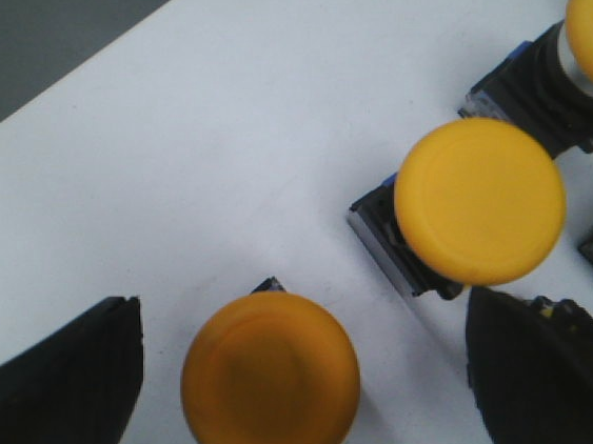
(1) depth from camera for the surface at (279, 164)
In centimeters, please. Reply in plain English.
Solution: Close to 19.3cm.
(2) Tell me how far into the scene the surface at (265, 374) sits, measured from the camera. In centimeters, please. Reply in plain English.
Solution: 11.0cm from the camera.
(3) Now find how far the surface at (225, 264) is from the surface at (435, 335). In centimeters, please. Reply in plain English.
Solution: About 7.9cm apart.
